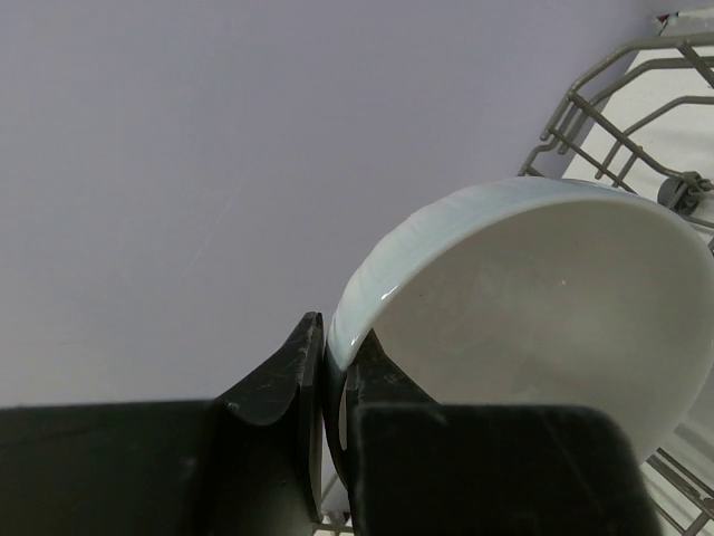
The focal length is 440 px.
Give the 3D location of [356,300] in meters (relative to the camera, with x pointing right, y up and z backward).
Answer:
(-0.001, -0.007, -0.110)

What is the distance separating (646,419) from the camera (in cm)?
15.3

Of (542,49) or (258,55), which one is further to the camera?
(542,49)

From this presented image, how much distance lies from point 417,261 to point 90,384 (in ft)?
1.560

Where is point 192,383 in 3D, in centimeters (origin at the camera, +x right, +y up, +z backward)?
(-18.8, -12.2, -48.7)

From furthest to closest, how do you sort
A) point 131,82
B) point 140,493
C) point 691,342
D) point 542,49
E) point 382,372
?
point 542,49
point 131,82
point 691,342
point 382,372
point 140,493

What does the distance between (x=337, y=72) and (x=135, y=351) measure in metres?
0.343

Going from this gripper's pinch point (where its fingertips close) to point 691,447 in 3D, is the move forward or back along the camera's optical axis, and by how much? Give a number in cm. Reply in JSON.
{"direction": "forward", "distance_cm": 12.3}

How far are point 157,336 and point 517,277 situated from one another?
40.0cm

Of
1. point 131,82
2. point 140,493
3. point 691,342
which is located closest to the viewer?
point 140,493

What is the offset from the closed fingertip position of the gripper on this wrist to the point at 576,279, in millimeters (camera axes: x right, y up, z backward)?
(84, 14, -8)

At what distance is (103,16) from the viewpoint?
332mm

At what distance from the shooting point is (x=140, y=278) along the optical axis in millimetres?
421

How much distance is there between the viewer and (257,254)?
17.42 inches

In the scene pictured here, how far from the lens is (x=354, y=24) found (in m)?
0.379

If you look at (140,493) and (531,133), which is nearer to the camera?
(140,493)

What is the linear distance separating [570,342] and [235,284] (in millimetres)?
352

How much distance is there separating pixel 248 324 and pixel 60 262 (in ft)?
0.601

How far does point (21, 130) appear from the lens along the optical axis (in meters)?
0.347

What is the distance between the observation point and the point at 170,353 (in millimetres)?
464

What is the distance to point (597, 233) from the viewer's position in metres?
0.134

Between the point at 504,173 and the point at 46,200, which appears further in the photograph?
the point at 504,173

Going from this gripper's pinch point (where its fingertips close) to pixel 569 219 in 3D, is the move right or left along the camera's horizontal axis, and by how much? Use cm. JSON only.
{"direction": "right", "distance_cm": 7.1}

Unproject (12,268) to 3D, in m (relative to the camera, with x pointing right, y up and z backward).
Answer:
(-0.310, 0.005, -0.385)

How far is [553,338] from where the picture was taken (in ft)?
0.562

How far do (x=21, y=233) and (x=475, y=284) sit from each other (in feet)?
1.320

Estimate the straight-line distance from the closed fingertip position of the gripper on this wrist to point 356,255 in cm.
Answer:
32.5
